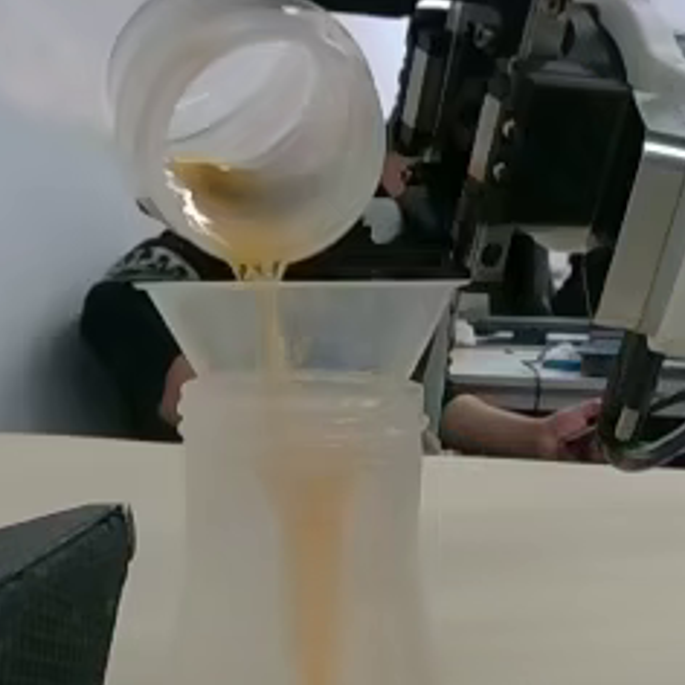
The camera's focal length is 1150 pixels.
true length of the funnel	5cm
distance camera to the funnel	20cm
